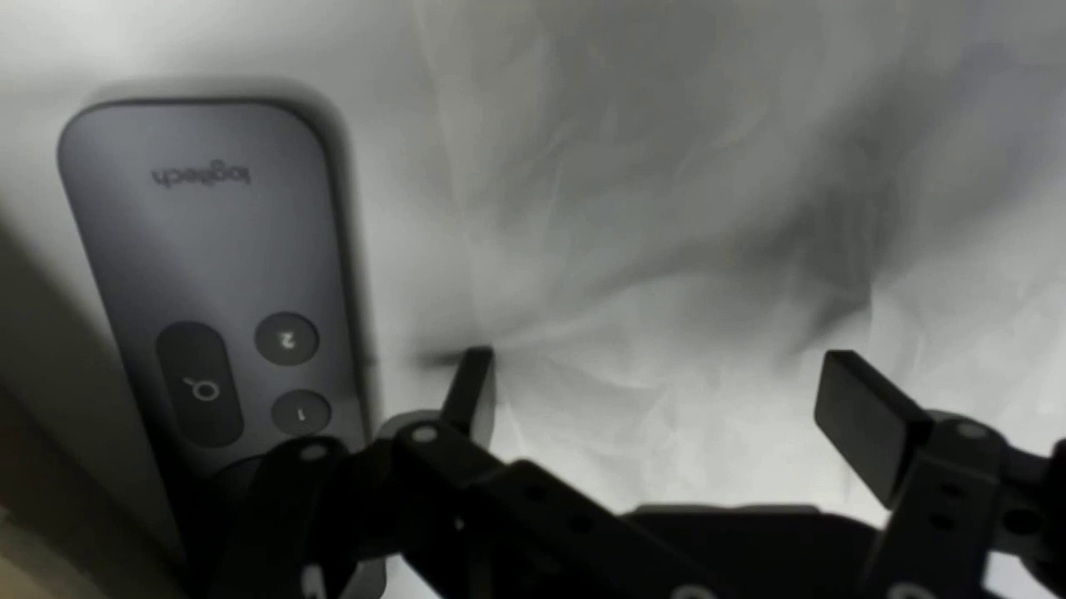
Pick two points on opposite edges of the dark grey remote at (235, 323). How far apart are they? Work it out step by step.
Real size: about 4.8 cm
Endpoints: (121, 356), (350, 291)
Size in the image = sqrt((350 - 121)^2 + (356 - 291)^2) = 238 px
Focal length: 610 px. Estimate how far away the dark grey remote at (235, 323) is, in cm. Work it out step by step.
Distance from the camera = focal length * real size / size in the image = 610 * 4.8 / 238 = 12.3 cm
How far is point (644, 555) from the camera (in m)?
0.075
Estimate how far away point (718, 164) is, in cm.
14.7
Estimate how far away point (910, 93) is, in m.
0.150
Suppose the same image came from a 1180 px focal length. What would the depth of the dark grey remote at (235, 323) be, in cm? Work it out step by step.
Distance from the camera = focal length * real size / size in the image = 1180 * 4.8 / 238 = 23.8 cm
